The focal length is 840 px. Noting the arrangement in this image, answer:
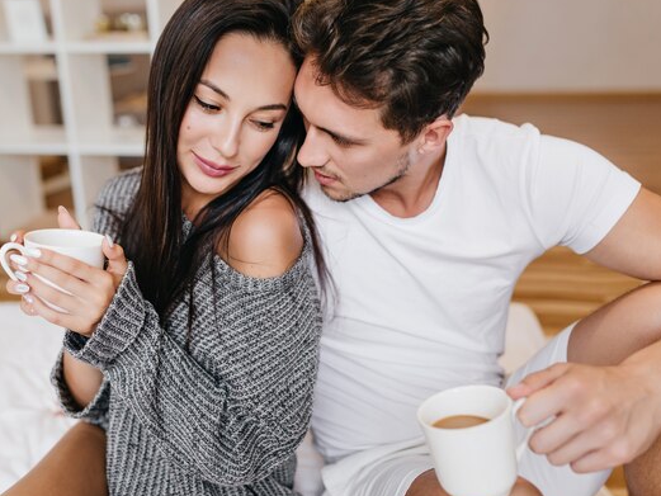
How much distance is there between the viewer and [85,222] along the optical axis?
2995 millimetres

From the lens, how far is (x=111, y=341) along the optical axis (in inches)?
40.0

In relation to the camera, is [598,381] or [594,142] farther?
[594,142]

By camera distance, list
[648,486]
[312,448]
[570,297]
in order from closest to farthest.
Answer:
[648,486] → [312,448] → [570,297]

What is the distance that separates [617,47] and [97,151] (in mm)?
5205

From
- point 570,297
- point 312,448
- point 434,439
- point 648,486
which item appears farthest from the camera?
point 570,297

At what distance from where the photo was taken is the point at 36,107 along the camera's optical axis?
4636 mm

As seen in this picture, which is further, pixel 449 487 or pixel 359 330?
pixel 359 330

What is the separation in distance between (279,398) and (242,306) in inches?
5.3

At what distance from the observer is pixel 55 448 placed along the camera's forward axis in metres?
1.20

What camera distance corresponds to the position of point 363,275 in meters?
1.30

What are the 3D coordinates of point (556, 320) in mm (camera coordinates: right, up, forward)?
(728, -233, 2716)

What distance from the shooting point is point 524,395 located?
2.66 feet

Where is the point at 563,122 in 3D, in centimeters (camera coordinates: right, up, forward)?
(163, 88, 588)

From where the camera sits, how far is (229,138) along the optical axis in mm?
1155

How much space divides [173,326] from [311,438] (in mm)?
571

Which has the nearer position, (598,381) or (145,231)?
(598,381)

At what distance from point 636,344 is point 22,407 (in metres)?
1.15

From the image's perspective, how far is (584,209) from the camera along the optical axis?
125 cm

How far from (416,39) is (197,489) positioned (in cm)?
69

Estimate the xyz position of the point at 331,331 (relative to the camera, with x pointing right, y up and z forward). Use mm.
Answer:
(2, -134, 1336)

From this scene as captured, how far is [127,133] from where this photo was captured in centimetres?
325

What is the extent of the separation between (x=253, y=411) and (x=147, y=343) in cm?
17
